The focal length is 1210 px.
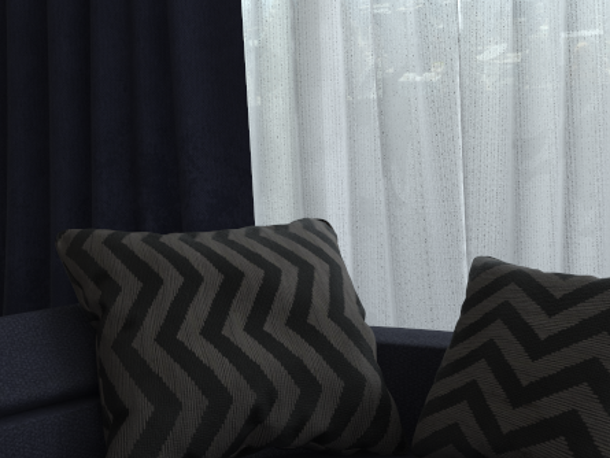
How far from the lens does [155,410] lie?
207cm

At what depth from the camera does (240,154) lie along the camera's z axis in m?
3.27

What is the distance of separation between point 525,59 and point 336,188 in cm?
63

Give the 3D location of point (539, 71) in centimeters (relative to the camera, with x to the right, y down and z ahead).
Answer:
(53, -36, 285)

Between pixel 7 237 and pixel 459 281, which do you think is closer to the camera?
pixel 459 281

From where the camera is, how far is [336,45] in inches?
125

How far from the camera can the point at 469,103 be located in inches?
116

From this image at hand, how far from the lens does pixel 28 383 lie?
2054mm

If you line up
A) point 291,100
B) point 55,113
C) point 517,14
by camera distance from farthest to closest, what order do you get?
1. point 55,113
2. point 291,100
3. point 517,14

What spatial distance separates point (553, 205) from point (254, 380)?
106 cm

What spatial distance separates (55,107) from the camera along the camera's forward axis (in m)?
3.55

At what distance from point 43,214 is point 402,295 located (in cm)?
126

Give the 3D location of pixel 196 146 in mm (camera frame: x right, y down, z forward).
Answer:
(-298, -228, 3319)

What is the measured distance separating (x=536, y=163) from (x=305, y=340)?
2.99 feet

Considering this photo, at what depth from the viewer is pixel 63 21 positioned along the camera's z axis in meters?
3.53

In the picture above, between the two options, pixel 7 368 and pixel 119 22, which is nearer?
pixel 7 368

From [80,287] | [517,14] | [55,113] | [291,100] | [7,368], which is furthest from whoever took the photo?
[55,113]

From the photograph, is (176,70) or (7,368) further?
(176,70)

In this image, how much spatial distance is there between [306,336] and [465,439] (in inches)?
13.2

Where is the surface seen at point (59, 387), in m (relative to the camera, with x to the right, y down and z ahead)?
(-0.43, 0.28, 2.10)

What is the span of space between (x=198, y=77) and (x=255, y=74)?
163 millimetres

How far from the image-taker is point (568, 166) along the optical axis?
2.82 metres

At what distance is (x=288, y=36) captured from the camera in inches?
129
